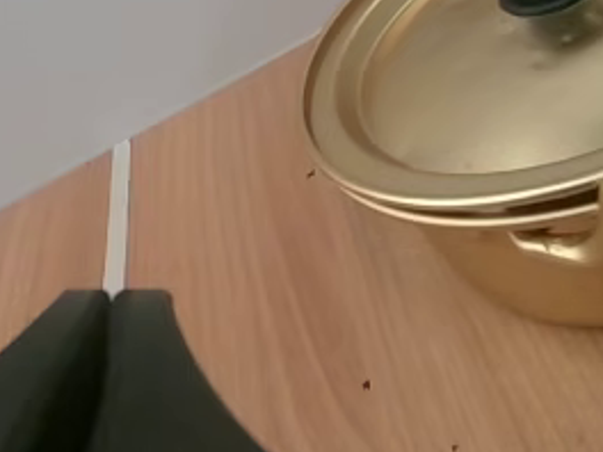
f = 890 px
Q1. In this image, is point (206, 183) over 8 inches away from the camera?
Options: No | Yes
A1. Yes

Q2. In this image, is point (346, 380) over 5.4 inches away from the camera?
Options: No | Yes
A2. Yes

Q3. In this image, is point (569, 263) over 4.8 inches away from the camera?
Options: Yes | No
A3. Yes

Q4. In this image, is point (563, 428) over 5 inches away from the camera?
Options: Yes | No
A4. Yes

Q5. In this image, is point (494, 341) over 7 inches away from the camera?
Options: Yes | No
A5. Yes

